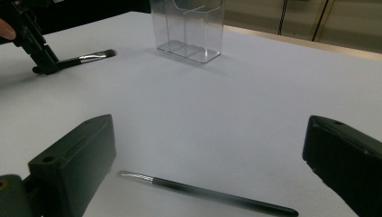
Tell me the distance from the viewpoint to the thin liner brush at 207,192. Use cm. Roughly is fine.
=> Roughly 16 cm.
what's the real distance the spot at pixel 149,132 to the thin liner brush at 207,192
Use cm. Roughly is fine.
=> Roughly 9 cm.
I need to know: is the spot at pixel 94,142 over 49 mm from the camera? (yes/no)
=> Yes.
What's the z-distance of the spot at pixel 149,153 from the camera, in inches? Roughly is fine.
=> Roughly 8 in.
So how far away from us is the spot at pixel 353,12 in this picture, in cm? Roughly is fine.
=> Roughly 111 cm.
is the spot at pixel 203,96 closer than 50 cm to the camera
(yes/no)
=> Yes.
